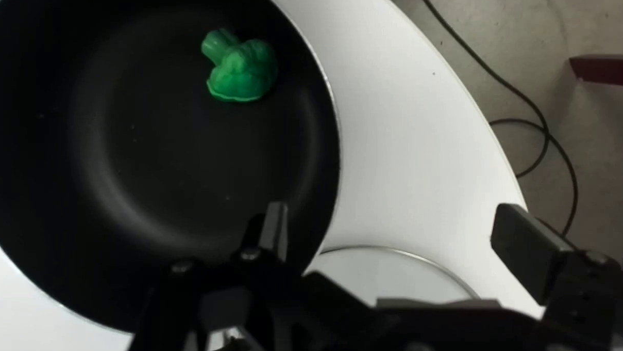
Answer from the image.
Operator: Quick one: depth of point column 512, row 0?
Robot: 97.3cm.
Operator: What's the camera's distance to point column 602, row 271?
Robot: 11.0cm.
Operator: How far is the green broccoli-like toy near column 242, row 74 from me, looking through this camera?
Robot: 27.3cm.
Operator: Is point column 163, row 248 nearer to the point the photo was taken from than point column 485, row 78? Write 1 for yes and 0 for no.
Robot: 1
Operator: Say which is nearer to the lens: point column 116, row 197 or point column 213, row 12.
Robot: Point column 213, row 12.
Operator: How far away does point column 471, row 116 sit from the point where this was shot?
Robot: 30.6cm.
